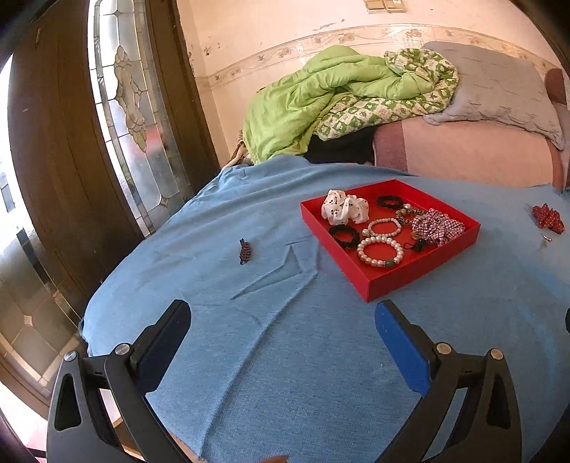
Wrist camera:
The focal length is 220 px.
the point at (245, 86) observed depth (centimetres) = 93.1
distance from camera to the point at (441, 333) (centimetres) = 16.4
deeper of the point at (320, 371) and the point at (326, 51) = point at (326, 51)
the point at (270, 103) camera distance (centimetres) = 69.7
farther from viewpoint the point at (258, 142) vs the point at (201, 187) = point at (201, 187)
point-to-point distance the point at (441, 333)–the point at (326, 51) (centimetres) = 95.3
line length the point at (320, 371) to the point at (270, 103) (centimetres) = 81.7
